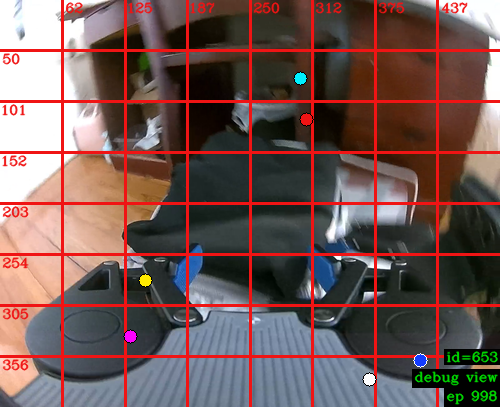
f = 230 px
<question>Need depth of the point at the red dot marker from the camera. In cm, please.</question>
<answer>Approximately 42.3cm.</answer>
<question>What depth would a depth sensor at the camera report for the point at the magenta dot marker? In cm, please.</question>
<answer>Approximately 4.7cm.</answer>
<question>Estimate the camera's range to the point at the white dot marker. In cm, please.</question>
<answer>Approximately 3.5cm.</answer>
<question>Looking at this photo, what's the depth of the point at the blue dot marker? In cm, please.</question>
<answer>Approximately 3.6cm.</answer>
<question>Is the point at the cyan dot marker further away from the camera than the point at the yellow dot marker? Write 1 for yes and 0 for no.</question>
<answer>1</answer>
